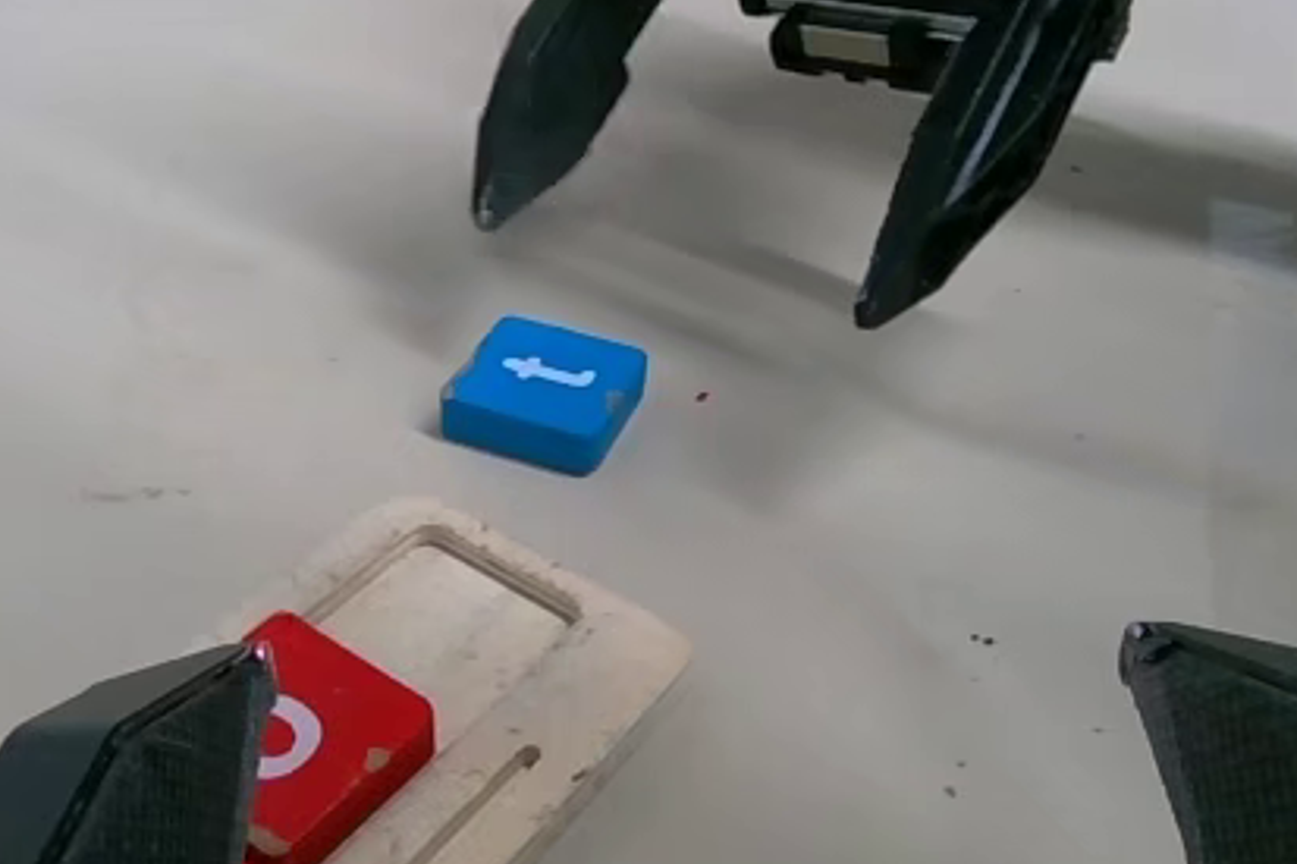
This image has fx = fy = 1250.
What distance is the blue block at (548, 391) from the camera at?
Its depth is about 22.9 centimeters.
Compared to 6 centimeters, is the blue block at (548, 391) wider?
nope
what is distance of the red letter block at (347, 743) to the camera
16.6 centimeters or so.
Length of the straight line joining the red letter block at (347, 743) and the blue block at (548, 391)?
Close to 8.9 centimeters.
